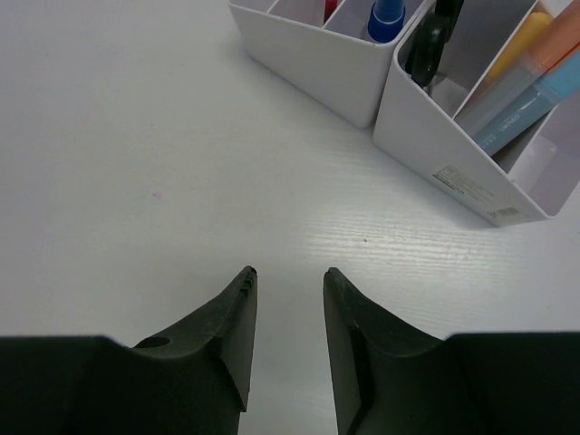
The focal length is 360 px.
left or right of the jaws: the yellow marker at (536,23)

right

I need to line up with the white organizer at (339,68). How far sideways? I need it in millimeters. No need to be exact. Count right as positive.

+35

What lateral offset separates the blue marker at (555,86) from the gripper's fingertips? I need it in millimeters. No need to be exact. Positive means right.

+160

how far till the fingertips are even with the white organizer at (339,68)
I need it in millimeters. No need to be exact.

163

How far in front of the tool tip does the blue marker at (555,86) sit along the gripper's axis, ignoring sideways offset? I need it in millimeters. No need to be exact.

118

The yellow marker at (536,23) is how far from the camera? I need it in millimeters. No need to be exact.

211

